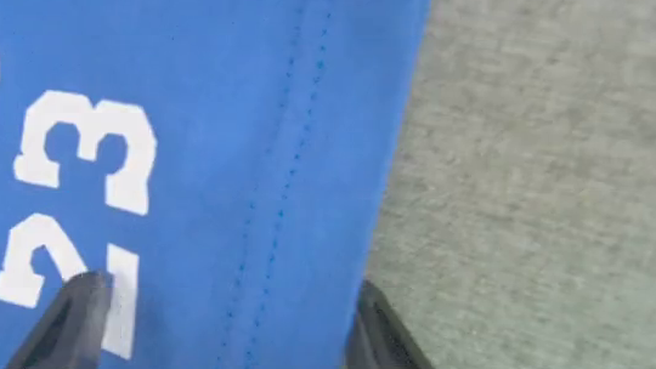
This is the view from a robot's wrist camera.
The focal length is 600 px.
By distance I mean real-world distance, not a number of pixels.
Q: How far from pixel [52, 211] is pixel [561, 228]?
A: 8.4 centimetres
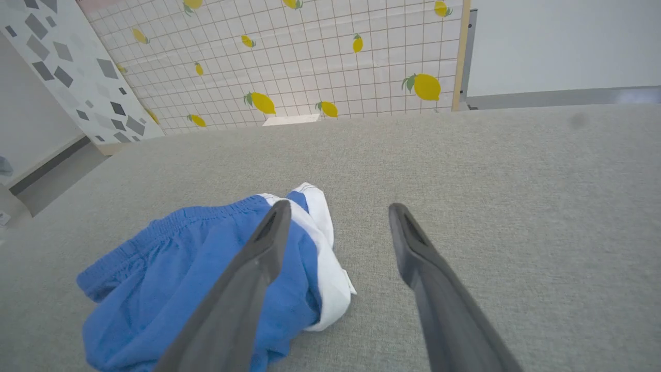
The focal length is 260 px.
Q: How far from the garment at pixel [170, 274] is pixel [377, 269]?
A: 13.8 centimetres
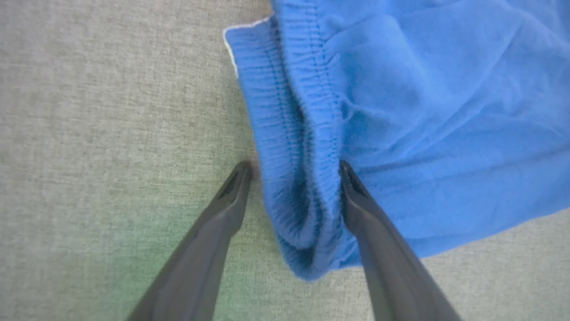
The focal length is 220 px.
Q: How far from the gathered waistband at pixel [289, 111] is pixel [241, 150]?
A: 2.6 centimetres
